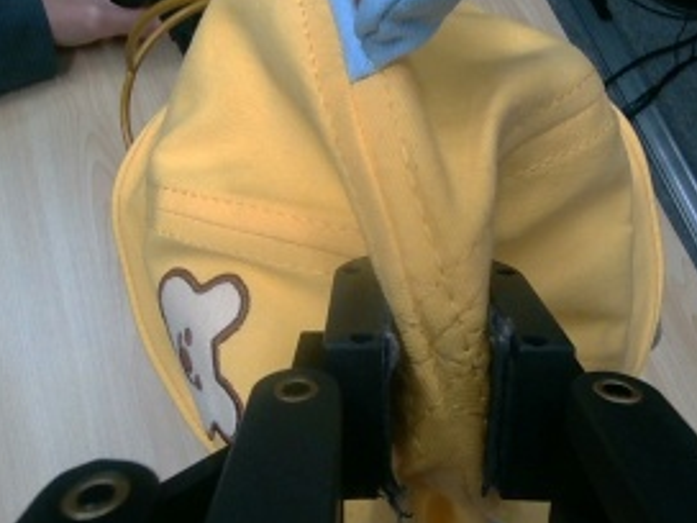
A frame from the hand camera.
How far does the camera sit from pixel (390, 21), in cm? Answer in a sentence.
The range from the camera to pixel (390, 21) is 7.8 centimeters.
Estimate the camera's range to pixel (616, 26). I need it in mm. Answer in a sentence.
The range from the camera to pixel (616, 26) is 1429 millimeters.
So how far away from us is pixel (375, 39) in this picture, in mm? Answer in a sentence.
Along the camera's viewing axis, pixel (375, 39) is 82 millimeters out.
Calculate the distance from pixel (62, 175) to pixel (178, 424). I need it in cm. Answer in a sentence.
As the crow flies, pixel (62, 175) to pixel (178, 424) is 22.2 centimeters.
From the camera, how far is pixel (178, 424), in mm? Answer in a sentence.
Pixel (178, 424) has a depth from the camera of 401 millimeters.
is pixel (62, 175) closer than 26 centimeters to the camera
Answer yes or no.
no
